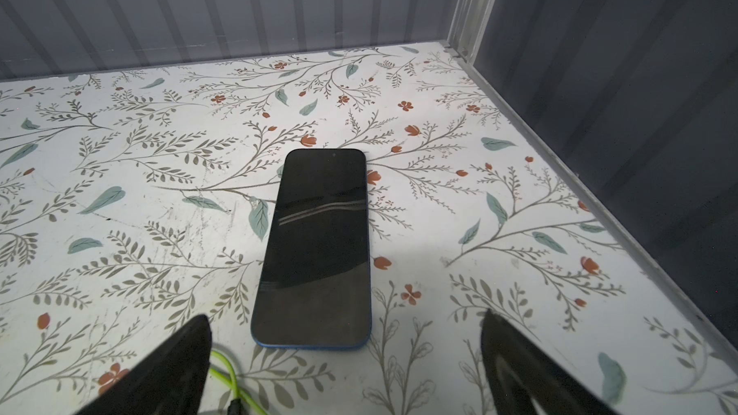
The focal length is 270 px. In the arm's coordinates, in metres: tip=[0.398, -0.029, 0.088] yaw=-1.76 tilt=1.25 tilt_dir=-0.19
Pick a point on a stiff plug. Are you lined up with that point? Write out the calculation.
Stiff plug: at (234, 408)
Where the gripper would land if lowered straight down: (348, 382)
Gap right in the image ≈ -0.057 m
Gap up in the image ≈ -0.012 m
Image right, in the arm's axes = (cos(yaw), sin(yaw)) = (cos(-1.76), sin(-1.76)) = (-0.188, -0.982)
Image up, in the arm's axes = (-sin(yaw), cos(yaw)) = (0.982, -0.188)
Move = gap right × image right + gap up × image up = -0.057 × (-0.188, -0.982) + (-0.012) × (0.982, -0.188) = (-0.001, 0.058) m
Target = tip + move = (0.398, -0.029) + (-0.001, 0.058) = (0.397, 0.029) m
Length of the move = √((-0.001)² + 0.058²) = 0.058 m
Lined up (within 0.02 m)? 0.058 ≥ 0.02, so no
